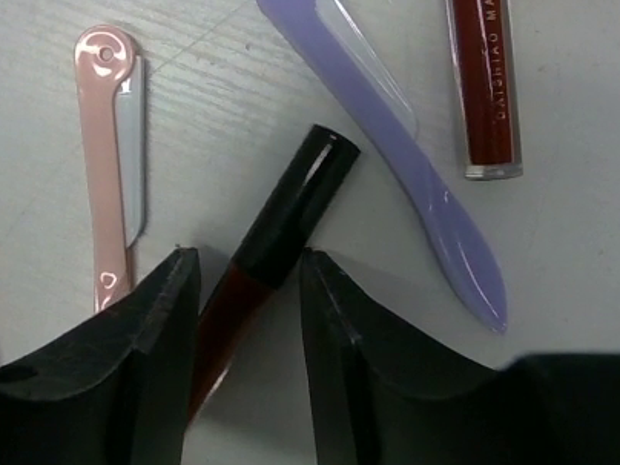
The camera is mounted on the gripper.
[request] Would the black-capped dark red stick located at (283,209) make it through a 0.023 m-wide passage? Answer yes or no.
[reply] Yes.
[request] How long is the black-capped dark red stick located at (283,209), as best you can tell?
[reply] About 0.07 m.
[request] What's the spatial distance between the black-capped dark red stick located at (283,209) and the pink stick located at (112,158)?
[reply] About 0.04 m.
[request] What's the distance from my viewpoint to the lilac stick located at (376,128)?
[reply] About 0.15 m.
